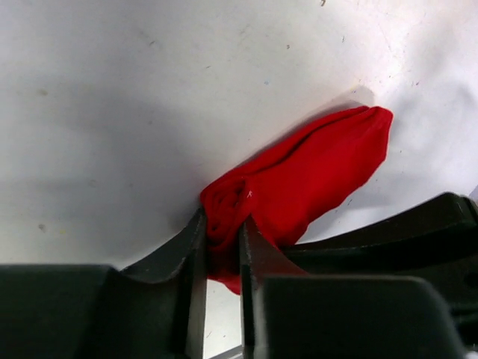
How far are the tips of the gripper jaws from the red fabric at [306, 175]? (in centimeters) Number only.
5.7
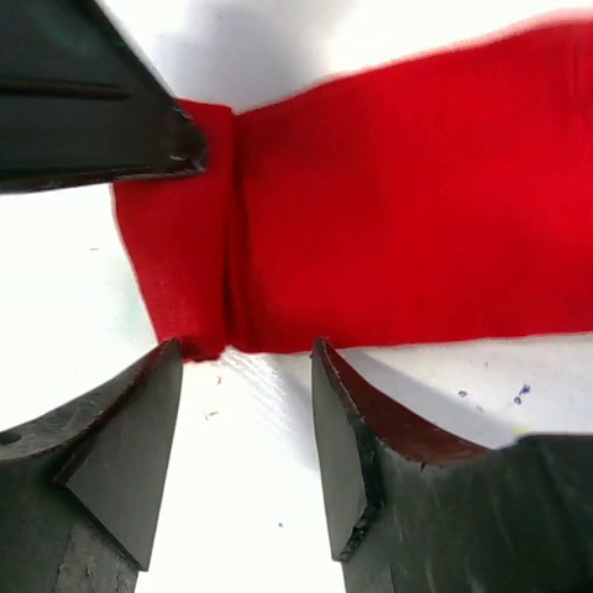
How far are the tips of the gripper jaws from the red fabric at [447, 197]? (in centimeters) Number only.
7.5
